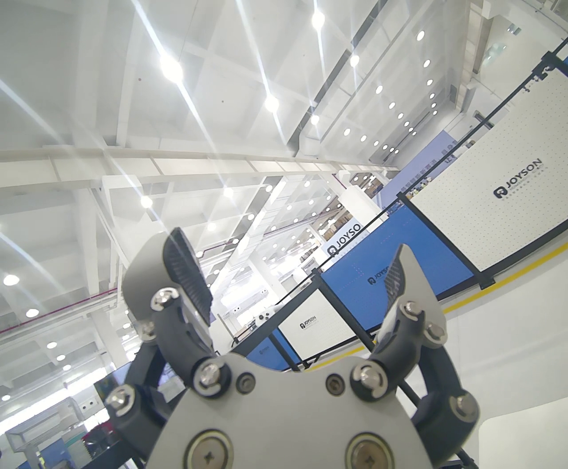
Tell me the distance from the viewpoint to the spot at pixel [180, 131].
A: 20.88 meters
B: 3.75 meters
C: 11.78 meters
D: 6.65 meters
D
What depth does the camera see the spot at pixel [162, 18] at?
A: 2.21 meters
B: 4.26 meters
B
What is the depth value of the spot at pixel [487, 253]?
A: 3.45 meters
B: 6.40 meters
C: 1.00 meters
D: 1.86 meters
D
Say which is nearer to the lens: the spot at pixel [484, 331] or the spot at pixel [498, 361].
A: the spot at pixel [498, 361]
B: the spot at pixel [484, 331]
A
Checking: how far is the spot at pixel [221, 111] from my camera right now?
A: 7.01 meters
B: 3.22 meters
A
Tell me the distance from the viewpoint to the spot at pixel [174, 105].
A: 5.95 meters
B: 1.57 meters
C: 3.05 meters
A
